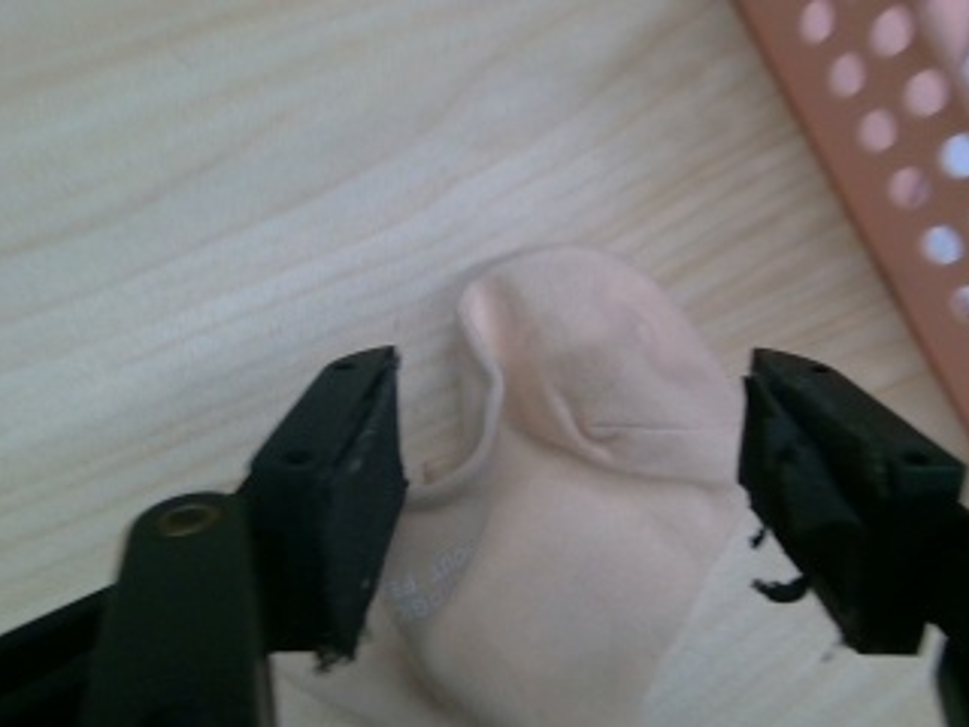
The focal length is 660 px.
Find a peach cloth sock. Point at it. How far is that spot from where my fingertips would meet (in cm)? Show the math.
Where the fingertips would meet: at (574, 407), depth ≈ 11.4 cm
Peach cloth sock: at (555, 552), depth ≈ 14.8 cm
Forward = object depth - fingertip depth = 14.8 - 11.4 = 3.4 cm
Right of the fingertips ≈ -0.1 cm
Down from the fingertips ≈ 3.5 cm
Total distance = √(forward² + right² + down²) = √(3.4² + (-0.1)² + 3.5²) = 4.9 cm
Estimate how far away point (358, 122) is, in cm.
15.9
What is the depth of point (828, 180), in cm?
17.3
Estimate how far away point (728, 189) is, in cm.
16.9
